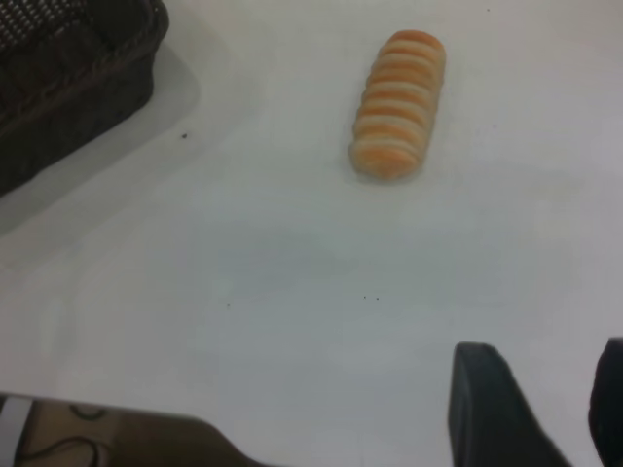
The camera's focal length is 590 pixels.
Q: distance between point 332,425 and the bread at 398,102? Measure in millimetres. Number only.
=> 256
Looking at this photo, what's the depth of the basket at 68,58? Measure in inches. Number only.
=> 20.7
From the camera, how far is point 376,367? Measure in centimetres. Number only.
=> 43.0
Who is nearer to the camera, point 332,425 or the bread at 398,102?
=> point 332,425
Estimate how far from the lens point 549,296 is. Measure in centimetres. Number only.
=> 44.2
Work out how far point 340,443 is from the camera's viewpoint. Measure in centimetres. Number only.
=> 40.9
